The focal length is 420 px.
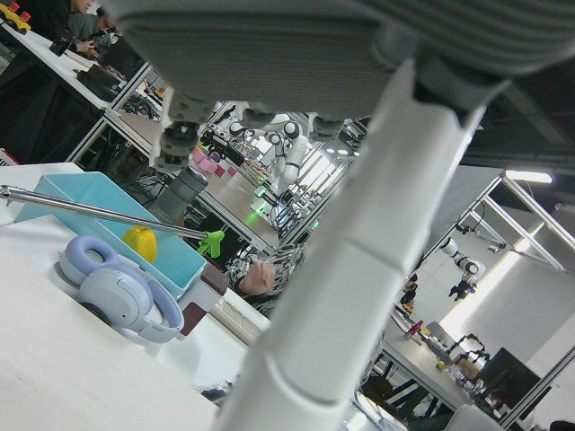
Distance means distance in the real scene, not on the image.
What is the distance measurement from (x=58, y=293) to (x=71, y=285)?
6.6 centimetres

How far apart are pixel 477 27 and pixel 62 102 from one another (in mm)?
2575

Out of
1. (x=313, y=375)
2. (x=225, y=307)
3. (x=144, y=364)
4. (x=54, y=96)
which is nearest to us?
(x=313, y=375)

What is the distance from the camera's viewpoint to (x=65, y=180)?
0.787m

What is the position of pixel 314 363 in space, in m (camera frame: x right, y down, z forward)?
(0.004, 0.025, 0.071)

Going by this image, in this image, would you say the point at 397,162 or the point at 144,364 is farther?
the point at 144,364

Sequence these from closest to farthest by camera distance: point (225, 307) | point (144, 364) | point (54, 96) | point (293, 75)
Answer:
point (293, 75) < point (144, 364) < point (225, 307) < point (54, 96)

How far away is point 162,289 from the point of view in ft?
2.361

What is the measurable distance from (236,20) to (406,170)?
45 mm

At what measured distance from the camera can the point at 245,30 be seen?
0.084 meters

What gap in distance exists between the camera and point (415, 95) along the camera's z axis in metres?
0.076

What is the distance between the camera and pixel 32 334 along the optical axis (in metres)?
0.441

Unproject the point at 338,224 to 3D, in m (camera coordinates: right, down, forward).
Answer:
(0.009, 0.002, 0.076)

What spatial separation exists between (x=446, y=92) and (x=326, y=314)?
0.045 m

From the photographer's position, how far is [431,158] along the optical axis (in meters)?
0.075

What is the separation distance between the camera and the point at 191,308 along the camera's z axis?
2.639 feet

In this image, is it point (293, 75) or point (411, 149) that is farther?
point (293, 75)

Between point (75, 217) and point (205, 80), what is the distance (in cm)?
70.7

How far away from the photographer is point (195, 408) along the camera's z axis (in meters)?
0.535

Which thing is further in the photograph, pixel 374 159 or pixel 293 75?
pixel 293 75

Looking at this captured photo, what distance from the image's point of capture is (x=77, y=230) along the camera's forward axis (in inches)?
28.37

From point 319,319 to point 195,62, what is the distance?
6.4 centimetres

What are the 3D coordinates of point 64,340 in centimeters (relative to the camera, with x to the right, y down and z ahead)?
(-25.3, 14.3, 46.7)
